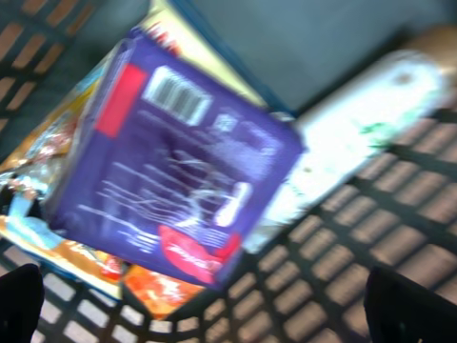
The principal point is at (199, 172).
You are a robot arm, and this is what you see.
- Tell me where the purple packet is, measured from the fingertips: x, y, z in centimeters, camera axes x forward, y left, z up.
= (8.2, 0.6, 4.3)
